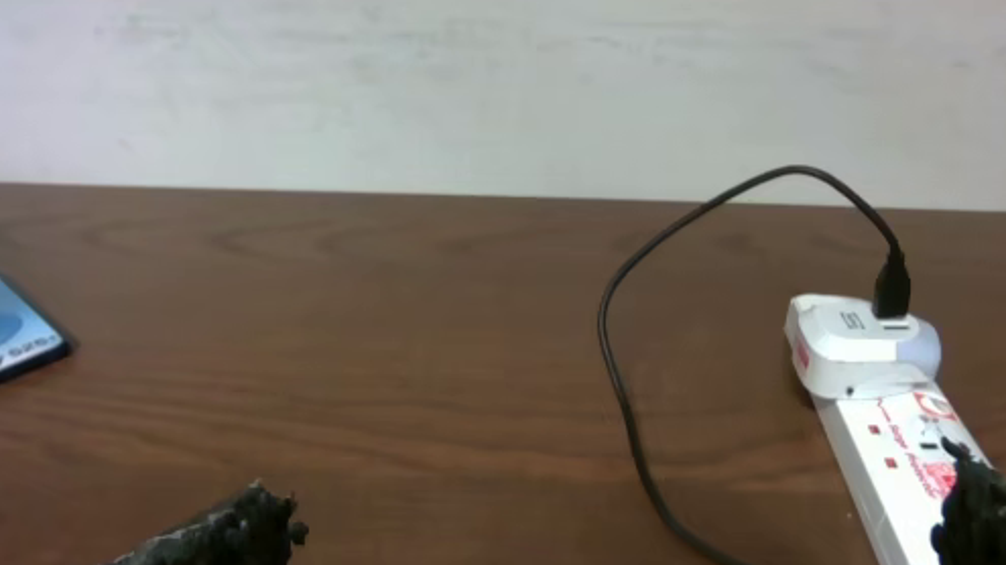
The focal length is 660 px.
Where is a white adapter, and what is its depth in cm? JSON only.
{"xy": [866, 360], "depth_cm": 32.9}
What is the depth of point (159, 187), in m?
0.61
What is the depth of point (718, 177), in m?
0.59
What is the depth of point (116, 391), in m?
0.37
